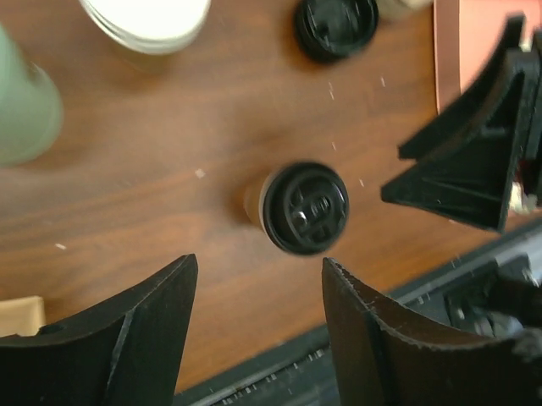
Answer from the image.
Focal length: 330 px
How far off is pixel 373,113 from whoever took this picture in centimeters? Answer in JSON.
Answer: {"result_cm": 44.2}
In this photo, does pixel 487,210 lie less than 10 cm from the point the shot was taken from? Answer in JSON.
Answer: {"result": false}
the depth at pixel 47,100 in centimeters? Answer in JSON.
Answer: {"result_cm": 27.2}
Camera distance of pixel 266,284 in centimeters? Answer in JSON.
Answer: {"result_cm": 39.8}
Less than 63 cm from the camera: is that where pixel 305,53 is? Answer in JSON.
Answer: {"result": true}
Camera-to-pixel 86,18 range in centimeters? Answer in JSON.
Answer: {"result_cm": 30.9}
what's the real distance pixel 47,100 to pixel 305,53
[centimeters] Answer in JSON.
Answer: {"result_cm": 27.6}
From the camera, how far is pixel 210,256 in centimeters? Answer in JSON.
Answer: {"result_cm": 36.9}
